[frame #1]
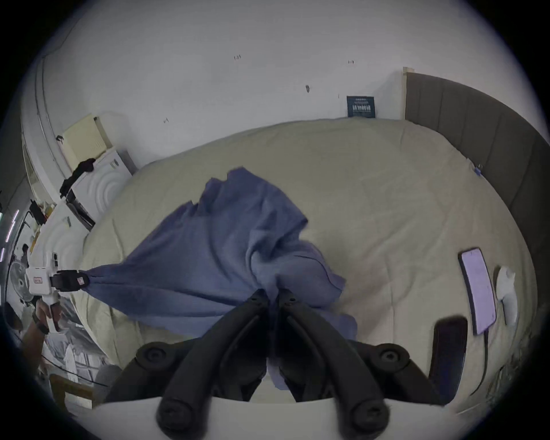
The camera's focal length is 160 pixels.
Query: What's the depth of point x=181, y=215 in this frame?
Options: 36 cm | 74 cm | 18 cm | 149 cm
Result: 36 cm
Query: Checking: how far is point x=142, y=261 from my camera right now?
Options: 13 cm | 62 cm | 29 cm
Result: 29 cm
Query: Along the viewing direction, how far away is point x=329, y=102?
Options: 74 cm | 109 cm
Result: 74 cm
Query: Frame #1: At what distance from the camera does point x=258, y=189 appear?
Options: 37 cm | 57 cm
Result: 37 cm
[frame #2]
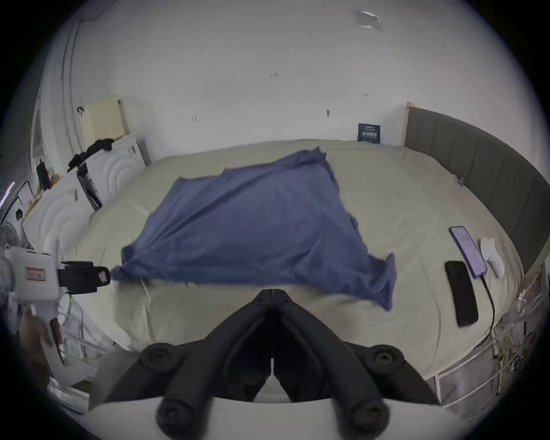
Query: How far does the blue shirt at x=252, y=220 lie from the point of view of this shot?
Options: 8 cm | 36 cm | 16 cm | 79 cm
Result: 36 cm
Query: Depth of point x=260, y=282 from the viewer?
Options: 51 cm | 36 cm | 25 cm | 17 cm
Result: 25 cm
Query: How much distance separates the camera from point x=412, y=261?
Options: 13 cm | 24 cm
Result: 24 cm
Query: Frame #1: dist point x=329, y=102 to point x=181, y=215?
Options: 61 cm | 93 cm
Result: 93 cm
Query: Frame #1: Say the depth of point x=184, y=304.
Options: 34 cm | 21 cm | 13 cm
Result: 21 cm
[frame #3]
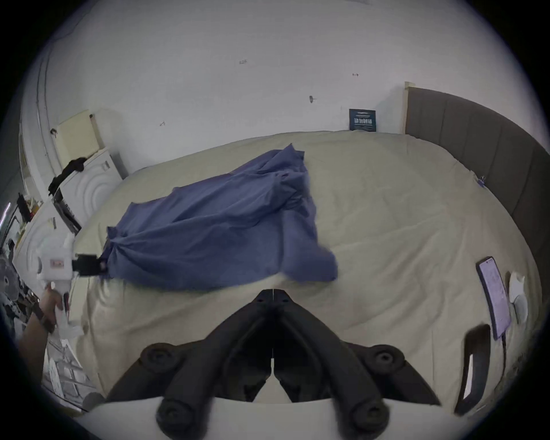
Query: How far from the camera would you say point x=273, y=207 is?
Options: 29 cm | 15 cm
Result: 29 cm
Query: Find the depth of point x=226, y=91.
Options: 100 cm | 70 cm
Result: 70 cm
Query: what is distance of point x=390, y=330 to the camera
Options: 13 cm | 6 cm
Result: 13 cm
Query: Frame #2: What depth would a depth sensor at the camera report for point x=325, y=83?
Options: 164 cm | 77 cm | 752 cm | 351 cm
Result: 77 cm
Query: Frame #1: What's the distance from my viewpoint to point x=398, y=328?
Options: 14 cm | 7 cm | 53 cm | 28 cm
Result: 14 cm
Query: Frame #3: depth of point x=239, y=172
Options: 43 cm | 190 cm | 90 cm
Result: 43 cm
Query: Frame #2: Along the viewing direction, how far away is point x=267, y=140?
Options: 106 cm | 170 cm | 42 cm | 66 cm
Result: 106 cm
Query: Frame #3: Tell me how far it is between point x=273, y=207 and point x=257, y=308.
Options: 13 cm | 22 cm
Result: 22 cm
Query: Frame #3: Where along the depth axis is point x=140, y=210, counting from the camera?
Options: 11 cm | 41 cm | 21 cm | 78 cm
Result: 41 cm
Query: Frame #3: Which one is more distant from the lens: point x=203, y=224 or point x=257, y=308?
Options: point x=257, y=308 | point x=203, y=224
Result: point x=203, y=224
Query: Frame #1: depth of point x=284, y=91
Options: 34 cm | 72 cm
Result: 72 cm
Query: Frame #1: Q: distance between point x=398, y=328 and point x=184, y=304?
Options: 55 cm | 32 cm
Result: 32 cm
